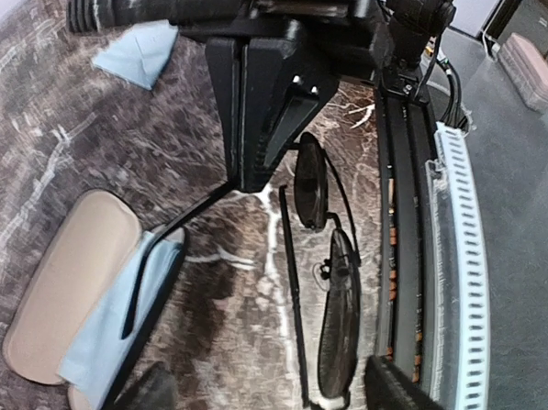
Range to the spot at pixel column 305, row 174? 7.6 inches
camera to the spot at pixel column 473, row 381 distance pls 8.6 inches
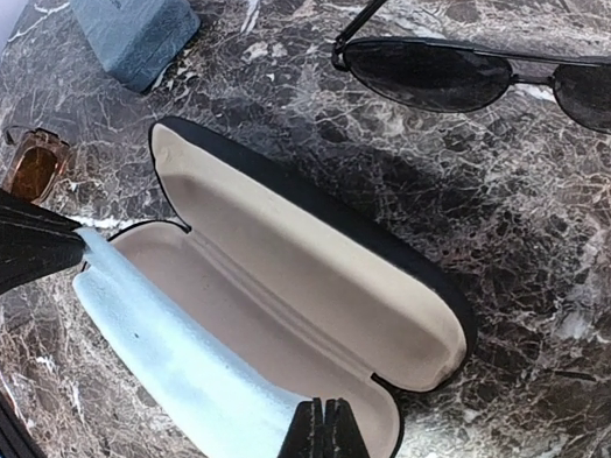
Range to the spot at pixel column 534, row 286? 5.2 inches
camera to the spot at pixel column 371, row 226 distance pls 4.5 inches
